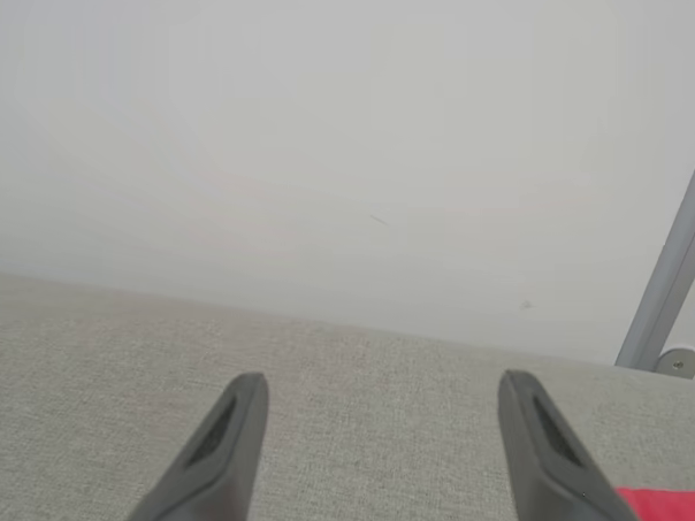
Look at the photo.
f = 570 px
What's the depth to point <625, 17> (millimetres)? It's 422 millimetres away.
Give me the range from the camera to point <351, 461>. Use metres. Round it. 0.27 metres.
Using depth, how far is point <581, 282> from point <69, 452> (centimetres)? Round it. Estimated: 45 centimetres.
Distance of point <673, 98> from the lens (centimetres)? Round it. Depth: 45 centimetres.
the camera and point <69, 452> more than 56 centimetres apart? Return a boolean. false
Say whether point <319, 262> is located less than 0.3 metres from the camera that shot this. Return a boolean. false
